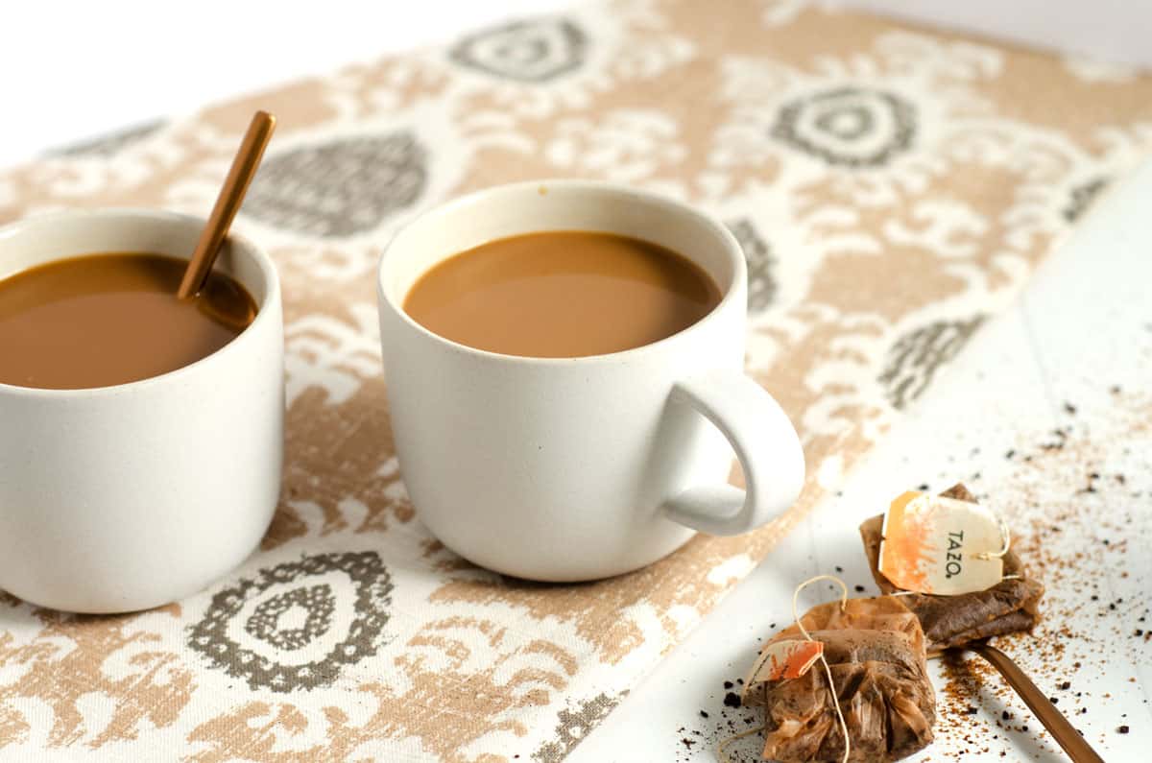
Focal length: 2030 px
What's the spatial distance between the tea bag paper tag at 941,545 and the white ceramic mug at 580,413 in m? Number only.
0.101
More than 0.9 m between the camera and the creamy brown tea at 561,296? (Y/N)
N
So how far away from us is the used tea bag at 964,607 in this picture in m? Number only.
0.490
How far is the tea bag paper tag at 941,545 from where the picture was taken in m? Number only.
0.502
Of the spot at 1012,245 and the mug rim at 593,188, which sits deeper in the scene?
spot at 1012,245
